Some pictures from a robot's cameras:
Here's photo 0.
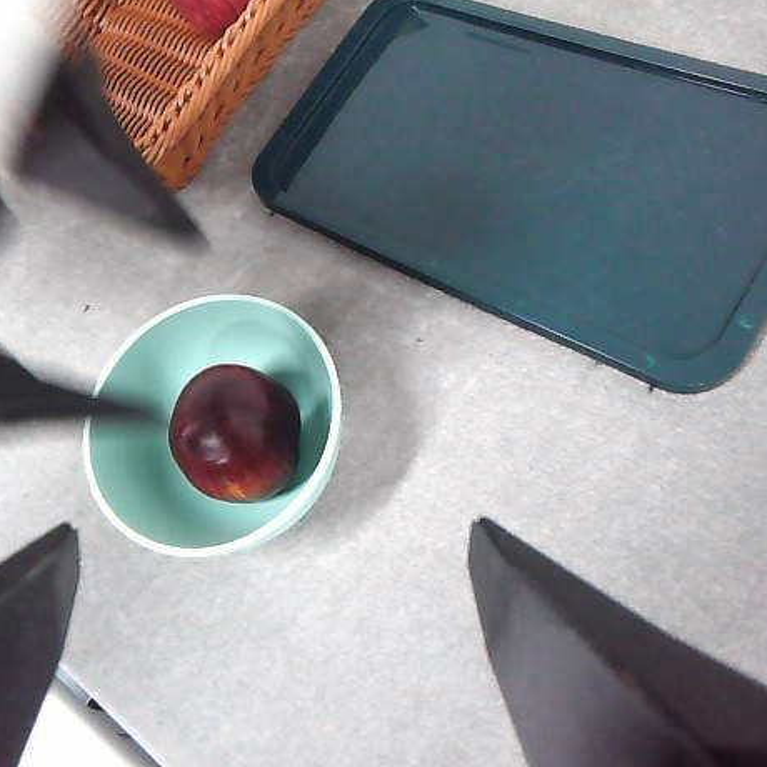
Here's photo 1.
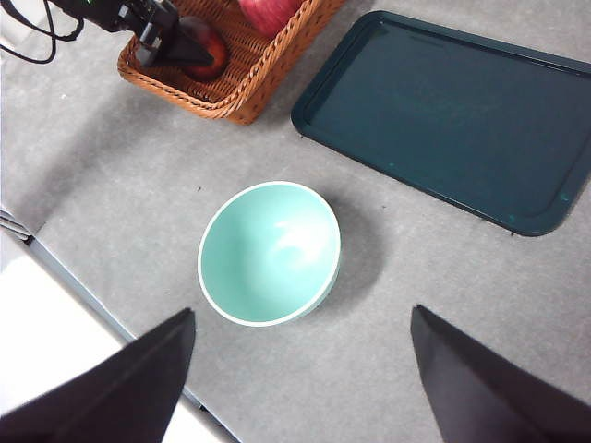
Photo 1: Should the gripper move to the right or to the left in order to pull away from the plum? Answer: right
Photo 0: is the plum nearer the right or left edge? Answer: left
